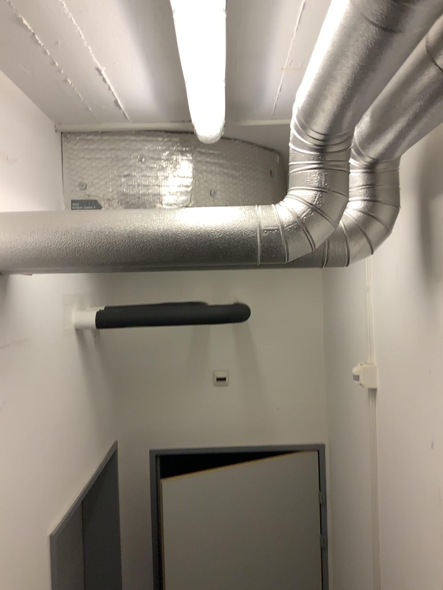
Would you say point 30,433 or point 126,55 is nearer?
point 126,55

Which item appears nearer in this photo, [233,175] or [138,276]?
[233,175]

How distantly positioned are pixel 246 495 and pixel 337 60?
7.66 ft

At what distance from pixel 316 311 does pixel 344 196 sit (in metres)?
1.70

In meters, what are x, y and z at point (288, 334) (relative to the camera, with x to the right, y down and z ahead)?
(0.39, 0.26, 2.80)

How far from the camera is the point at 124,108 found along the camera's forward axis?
168 cm

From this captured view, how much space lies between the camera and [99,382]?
2445mm

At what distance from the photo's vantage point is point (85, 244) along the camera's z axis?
1.15 meters

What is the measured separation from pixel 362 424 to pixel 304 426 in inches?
31.8

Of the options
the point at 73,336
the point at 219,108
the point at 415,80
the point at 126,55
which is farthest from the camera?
the point at 73,336

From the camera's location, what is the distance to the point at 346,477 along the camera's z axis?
238 centimetres

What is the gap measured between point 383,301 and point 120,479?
184 centimetres

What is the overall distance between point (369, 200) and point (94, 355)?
1.55 meters

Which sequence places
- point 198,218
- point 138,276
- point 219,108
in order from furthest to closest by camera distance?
point 138,276, point 219,108, point 198,218

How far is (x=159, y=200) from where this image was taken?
198cm

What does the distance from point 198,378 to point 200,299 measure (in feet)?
1.46

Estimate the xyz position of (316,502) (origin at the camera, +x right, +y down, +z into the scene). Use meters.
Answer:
(0.54, 1.21, 2.75)

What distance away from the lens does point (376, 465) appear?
5.92 ft

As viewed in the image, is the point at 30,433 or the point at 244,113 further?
the point at 244,113

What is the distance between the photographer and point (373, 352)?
5.69ft

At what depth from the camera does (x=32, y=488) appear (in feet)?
5.08

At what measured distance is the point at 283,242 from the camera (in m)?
1.16

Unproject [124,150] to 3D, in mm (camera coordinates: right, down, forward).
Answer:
(-386, -558, 1964)
